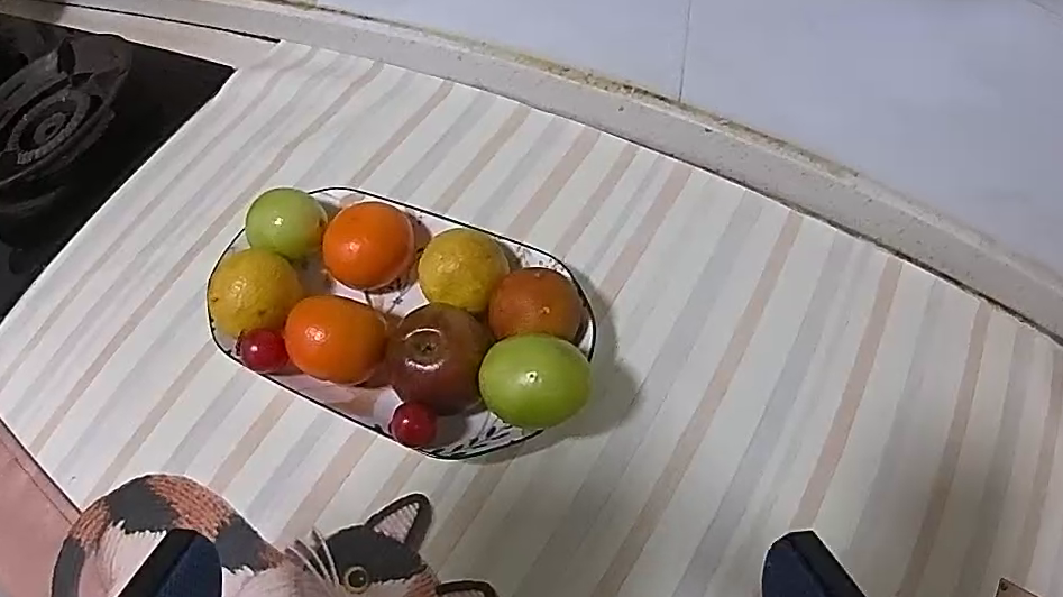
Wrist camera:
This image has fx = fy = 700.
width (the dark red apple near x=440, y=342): 2.1 inches.
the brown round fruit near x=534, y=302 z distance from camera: 15.6 inches.
